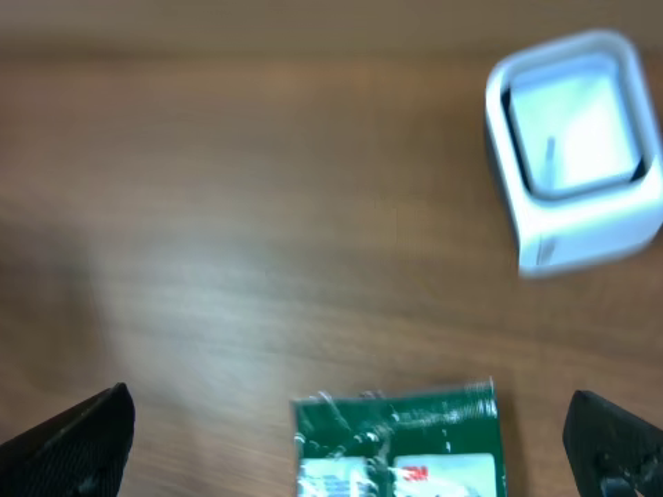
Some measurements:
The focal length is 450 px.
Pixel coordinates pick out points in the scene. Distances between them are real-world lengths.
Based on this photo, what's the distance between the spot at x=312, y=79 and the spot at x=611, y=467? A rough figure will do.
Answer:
0.43 meters
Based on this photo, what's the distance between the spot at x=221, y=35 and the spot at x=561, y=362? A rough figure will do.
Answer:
0.41 meters
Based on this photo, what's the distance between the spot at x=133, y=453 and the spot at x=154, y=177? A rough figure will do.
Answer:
0.26 meters
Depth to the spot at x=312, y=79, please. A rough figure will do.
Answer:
0.45 meters
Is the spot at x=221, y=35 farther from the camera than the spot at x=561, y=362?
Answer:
yes
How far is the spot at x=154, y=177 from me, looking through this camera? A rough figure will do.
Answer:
0.46 meters
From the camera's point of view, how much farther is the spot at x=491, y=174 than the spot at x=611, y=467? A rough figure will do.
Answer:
0.29 meters
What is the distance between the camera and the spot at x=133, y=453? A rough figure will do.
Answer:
0.36 meters
